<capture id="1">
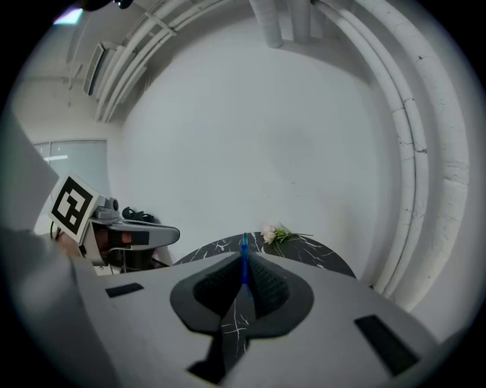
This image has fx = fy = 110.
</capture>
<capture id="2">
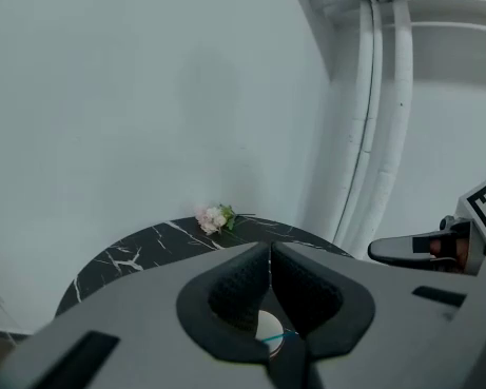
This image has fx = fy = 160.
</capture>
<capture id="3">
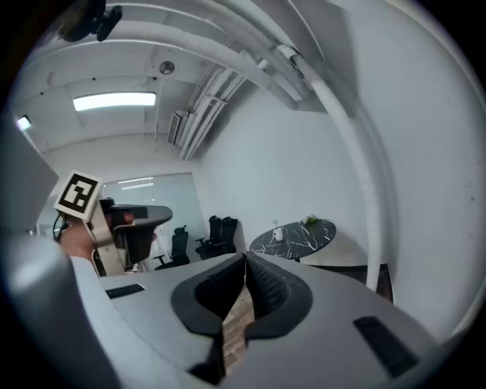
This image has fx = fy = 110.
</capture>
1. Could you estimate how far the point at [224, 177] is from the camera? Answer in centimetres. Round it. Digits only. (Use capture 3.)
241
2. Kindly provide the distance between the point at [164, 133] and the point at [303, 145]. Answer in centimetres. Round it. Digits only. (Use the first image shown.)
123
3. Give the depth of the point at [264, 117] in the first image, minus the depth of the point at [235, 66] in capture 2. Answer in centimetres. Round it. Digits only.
10
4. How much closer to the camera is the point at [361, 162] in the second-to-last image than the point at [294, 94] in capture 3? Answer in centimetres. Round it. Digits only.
42
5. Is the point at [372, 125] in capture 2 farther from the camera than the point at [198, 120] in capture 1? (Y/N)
N
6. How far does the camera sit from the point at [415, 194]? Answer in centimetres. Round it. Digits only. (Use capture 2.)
59
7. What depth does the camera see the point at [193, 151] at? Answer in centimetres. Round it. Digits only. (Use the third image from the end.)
84
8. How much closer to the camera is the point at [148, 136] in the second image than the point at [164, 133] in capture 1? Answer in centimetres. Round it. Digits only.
46
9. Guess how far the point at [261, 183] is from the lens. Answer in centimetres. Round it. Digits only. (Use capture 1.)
71
